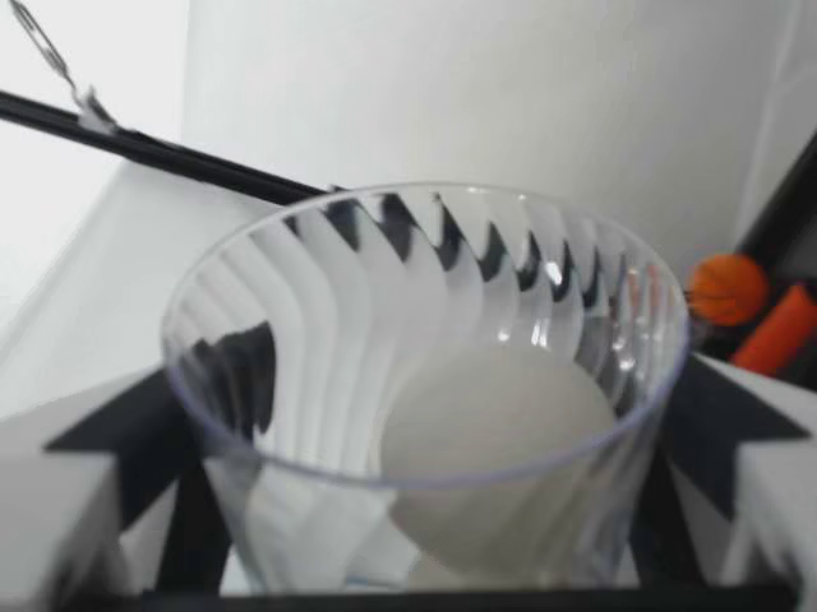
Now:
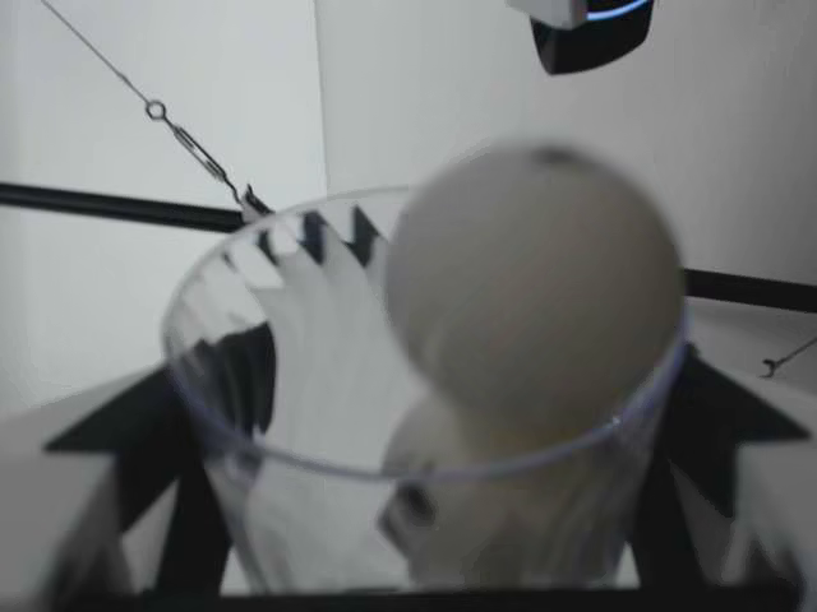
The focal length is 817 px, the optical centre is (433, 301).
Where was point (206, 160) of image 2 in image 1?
[46, 47]
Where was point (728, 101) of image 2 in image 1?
[597, 103]
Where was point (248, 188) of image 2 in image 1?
[90, 89]
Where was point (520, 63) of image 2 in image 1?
[408, 22]
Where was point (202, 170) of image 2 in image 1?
[40, 59]
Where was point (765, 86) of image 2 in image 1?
[632, 95]
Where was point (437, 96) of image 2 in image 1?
[318, 37]
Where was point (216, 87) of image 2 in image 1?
out of view
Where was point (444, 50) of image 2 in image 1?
out of view
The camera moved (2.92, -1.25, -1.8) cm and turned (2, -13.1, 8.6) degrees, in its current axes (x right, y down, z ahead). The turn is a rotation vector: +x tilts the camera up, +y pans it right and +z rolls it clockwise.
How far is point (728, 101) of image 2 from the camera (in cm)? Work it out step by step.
Match in image 1: (597, 103)
Lens distortion: small
Without the rotation = (597, 103) rotated by (-2, 13.1, -8.6) degrees = (769, 82)
Shift in x = 769 - 728 = 41 px
Pixels from centre = 769 - 433 = 336 px
Depth = (focal length * move right - pixels from centre * move ahead) / shift = (817 * 2.92 - 336 * (-1.8)) / 41 = (2385.64 - (-604.8)) / 41 = 2990.44 / 41 = 72.9 cm
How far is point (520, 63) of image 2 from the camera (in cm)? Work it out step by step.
Match in image 1: (408, 22)
Lens distortion: small
Without the rotation = (408, 22) rotated by (-2, 13.1, -8.6) degrees = (556, 43)
Shift in x = 556 - 520 = 36 px
Pixels from centre = 556 - 433 = 123 px
Depth = (focal length * move right - pixels from centre * move ahead) / shift = (817 * 2.92 - 123 * (-1.8)) / 36 = (2385.64 - (-221.4)) / 36 = 2607.04 / 36 = 72.4 cm
